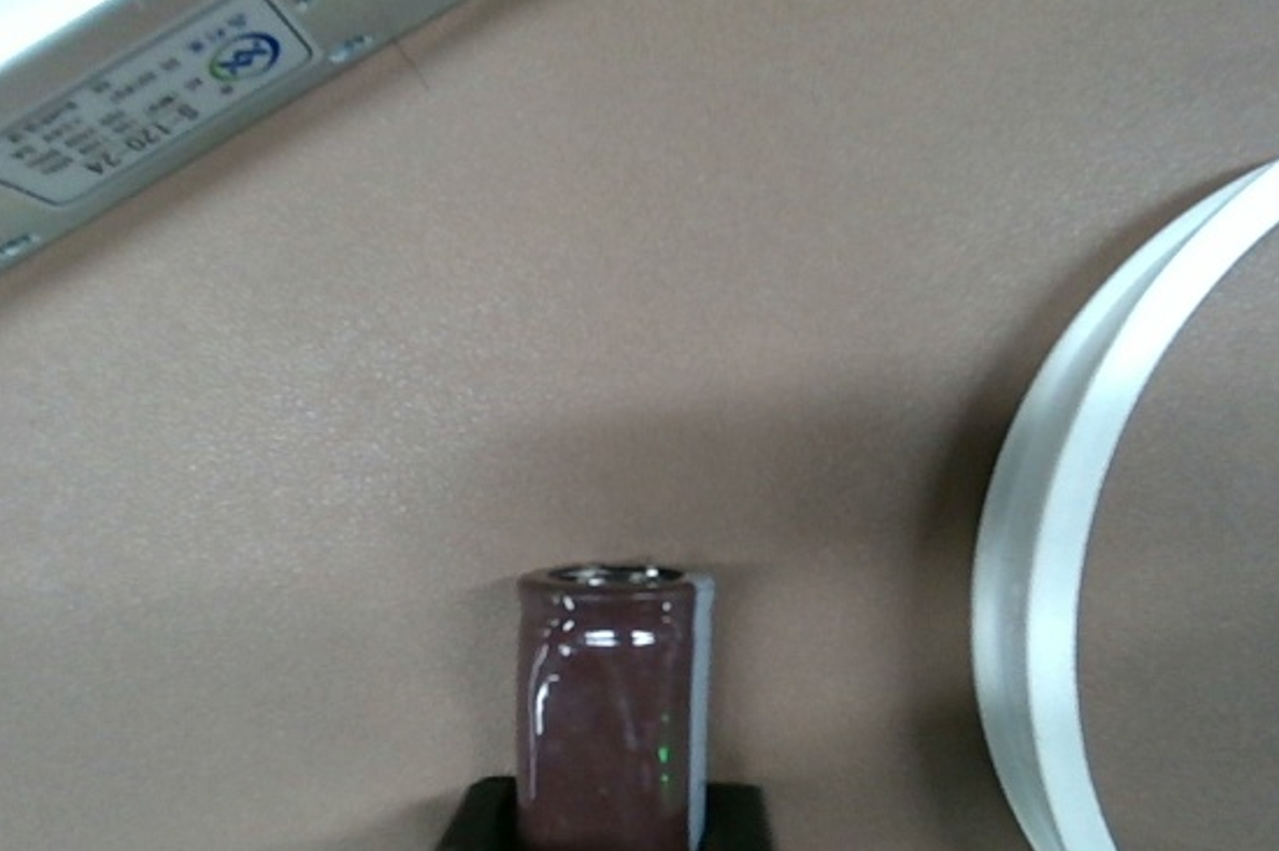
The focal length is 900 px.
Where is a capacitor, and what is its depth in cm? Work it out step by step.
Pixel: (612, 773)
Opposite edges: (516, 777), (704, 783)
Apparent size = sqrt((704 - 516)**2 + (783 - 777)**2) = 188 px
True size ~ 2.9 cm
Depth = focal length * true size / apparent size = 900 * 2.9 / 188 = 13.9 cm
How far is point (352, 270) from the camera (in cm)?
15.0
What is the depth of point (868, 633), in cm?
15.6
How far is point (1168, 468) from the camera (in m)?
0.154
